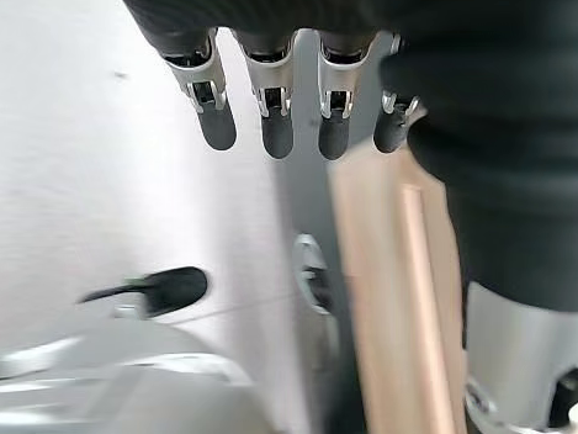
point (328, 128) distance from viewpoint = 0.19 m
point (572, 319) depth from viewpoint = 0.06 m
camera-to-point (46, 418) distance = 0.20 m
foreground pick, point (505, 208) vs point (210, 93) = point (505, 208)
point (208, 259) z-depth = 0.82 m
